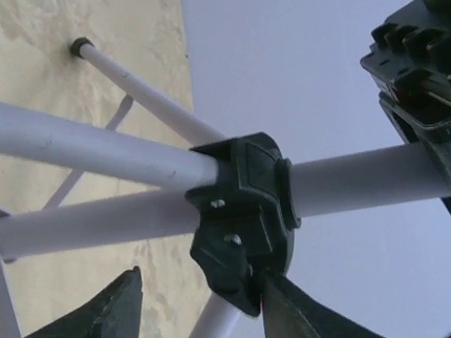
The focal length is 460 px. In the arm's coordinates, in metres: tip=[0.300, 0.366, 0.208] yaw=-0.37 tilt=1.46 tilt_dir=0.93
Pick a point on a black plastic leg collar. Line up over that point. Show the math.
Black plastic leg collar: at (241, 246)
Spot straight below the gripper: (201, 279)
Error right in the image ≈ 0.001 m
Error up in the image ≈ 0.009 m
Image right, in the arm's axes = (cos(yaw), sin(yaw)) = (cos(-0.37), sin(-0.37)) = (0.932, -0.362)
Image up, in the arm's axes = (-sin(yaw), cos(yaw)) = (0.362, 0.932)
Move = error right × image right + error up × image up = 0.001 × (0.932, -0.362) + 0.009 × (0.362, 0.932) = (0.004, 0.008) m
Target = tip + move = (0.300, 0.366) + (0.004, 0.008) = (0.304, 0.374) m
Distance to move = √(0.004² + 0.008²) = 0.009 m
Lined up already (within 0.02 m)? 0.009 < 0.02, so yes
